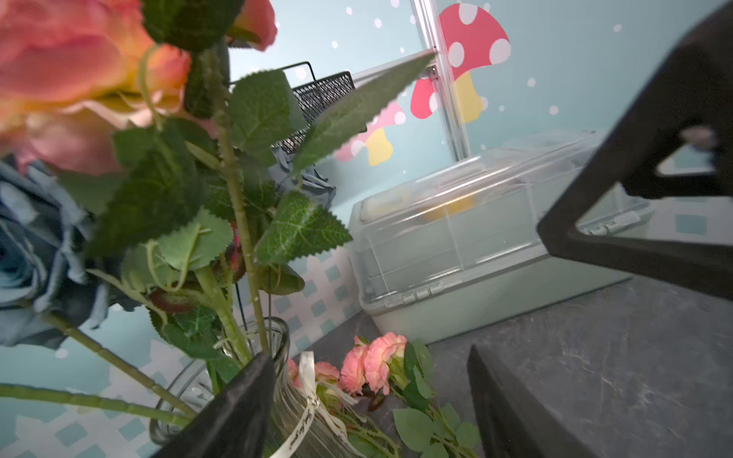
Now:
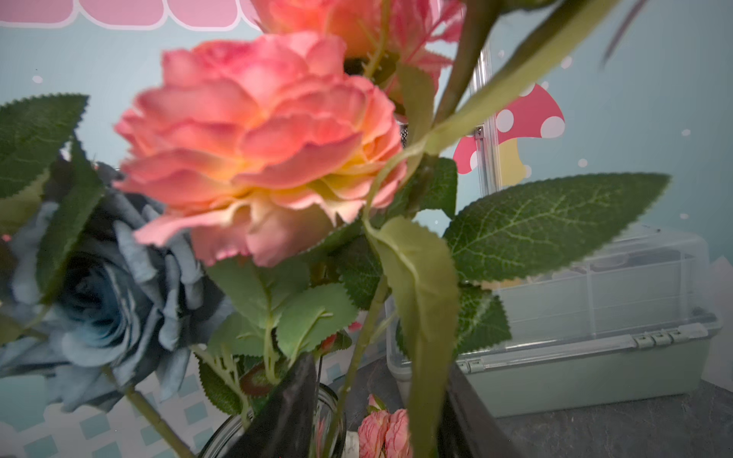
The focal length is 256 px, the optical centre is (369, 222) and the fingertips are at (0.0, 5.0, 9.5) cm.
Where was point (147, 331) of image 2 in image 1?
[55, 270]
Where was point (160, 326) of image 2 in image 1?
[67, 265]
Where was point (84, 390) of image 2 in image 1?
[19, 329]
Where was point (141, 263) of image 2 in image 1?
[22, 209]
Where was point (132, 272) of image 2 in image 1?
[16, 218]
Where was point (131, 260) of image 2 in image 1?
[12, 207]
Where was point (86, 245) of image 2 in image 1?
out of view
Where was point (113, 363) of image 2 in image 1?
[27, 296]
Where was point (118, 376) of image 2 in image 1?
[35, 306]
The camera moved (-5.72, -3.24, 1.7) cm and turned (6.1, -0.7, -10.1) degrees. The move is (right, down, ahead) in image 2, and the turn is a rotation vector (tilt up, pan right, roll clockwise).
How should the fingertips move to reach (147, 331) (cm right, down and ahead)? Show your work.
Same point in image 1: (55, 270)
Lens distortion: small
With the camera's turn undone = (55, 270) rotated by (-6.1, 0.7, 10.1) degrees = (52, 242)
Parallax in x = 52 - 147 = -95 px
Pixels from centre = 52 - 369 = -317 px
Depth = (focal length × move right - pixels from centre × move ahead) / parallax = (256 × (-5.72) - (-317) × 1.7) / (-95) = (-1464.32 - (-538.9)) / (-95) = -925.42 / (-95) = 9.7 cm
Right of the camera ≈ -8.4 cm
Down from the camera ≈ 3.9 cm
Offset = (right, down, depth) - fingertips = (-8.4, 3.9, 9.7) - (0.0, 5.0, 9.5) = (-8.4, -1.1, 0.2) cm
Between the fingers? no
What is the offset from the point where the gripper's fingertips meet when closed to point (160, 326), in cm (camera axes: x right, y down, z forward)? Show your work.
Same point in image 1: (67, 265)
Lens distortion: small
With the camera's turn undone = (67, 265) rotated by (-6.1, 0.7, 10.1) degrees = (65, 239)
Parallax in x = 65 - 160 = -95 px
Pixels from centre = 65 - 369 = -304 px
Depth = (focal length × move right - pixels from centre × move ahead) / parallax = (256 × (-5.72) - (-304) × 1.7) / (-95) = (-1464.32 - (-516.8)) / (-95) = -947.52 / (-95) = 10.0 cm
Right of the camera ≈ -8.3 cm
Down from the camera ≈ 3.8 cm
Offset = (right, down, depth) - fingertips = (-8.3, 3.8, 10.0) - (0.0, 5.0, 9.5) = (-8.3, -1.2, 0.5) cm
Between the fingers? no
